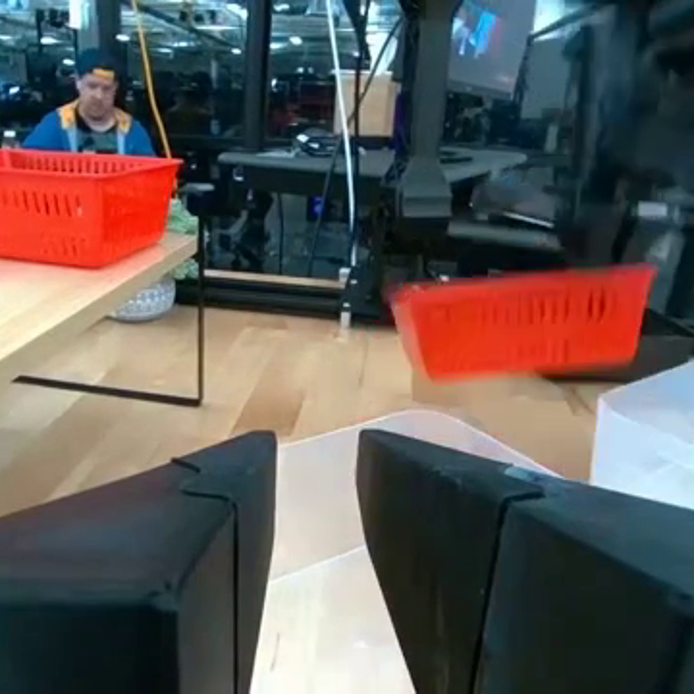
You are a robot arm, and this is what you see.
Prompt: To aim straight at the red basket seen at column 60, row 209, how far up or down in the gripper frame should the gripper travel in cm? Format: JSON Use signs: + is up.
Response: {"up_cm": 1}

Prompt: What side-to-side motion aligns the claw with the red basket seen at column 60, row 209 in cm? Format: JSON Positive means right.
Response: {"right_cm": -13}

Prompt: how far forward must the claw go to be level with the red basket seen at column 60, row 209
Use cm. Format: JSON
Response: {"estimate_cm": 28}

